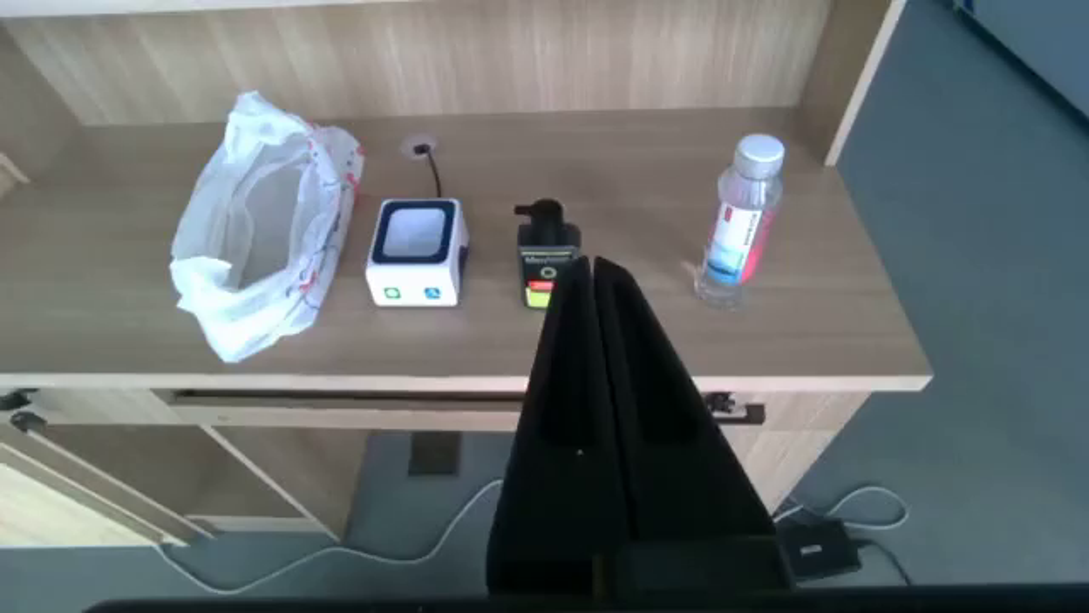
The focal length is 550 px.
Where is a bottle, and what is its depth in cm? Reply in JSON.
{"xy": [751, 186], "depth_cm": 50.9}
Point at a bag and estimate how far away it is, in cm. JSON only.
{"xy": [262, 227], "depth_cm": 71.6}
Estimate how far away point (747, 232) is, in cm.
53.5
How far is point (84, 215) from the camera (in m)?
0.744
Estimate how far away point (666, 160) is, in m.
0.788
